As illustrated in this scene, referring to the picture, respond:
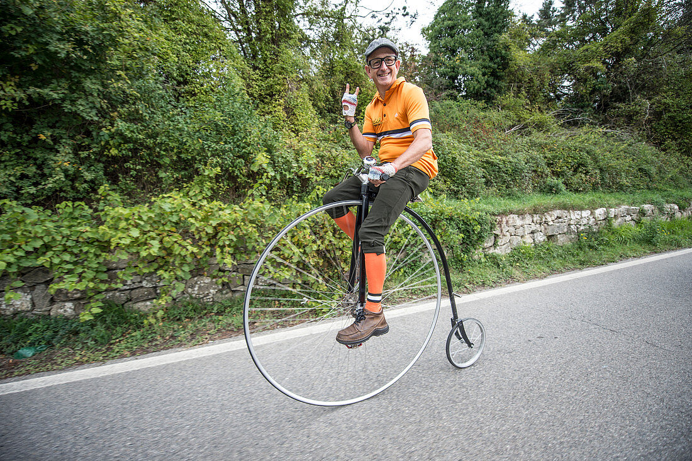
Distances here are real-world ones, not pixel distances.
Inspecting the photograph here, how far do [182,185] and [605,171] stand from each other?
12640 millimetres

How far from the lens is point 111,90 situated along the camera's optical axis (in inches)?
189

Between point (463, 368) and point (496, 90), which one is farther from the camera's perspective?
point (496, 90)

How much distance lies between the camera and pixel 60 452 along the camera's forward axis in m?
1.58

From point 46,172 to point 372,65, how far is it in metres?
4.95

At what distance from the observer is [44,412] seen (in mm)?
1896

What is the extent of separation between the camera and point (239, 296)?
11.6 feet

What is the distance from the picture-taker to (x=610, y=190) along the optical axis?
10234mm

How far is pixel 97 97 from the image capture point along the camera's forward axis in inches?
180

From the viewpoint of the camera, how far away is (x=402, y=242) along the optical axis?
401cm

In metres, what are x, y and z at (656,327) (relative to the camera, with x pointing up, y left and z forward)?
(-0.95, -3.05, 3.06)

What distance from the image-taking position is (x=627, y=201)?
8281mm

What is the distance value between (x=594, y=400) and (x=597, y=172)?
10.9 metres

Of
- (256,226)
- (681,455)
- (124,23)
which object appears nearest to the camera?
(681,455)

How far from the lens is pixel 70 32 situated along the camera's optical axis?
4.18 meters

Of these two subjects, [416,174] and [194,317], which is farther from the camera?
[194,317]

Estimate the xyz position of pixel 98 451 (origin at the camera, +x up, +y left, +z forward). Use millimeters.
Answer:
(-1127, 1261, 1589)

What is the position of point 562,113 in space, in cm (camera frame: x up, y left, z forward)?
(650, -1201, 1728)

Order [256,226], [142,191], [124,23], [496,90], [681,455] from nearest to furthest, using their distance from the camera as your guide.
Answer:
[681,455] < [256,226] < [124,23] < [142,191] < [496,90]

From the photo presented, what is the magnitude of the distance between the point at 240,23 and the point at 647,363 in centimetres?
1262

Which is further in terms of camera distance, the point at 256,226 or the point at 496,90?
the point at 496,90

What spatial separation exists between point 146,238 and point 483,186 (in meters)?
7.44

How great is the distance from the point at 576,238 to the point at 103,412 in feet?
26.7
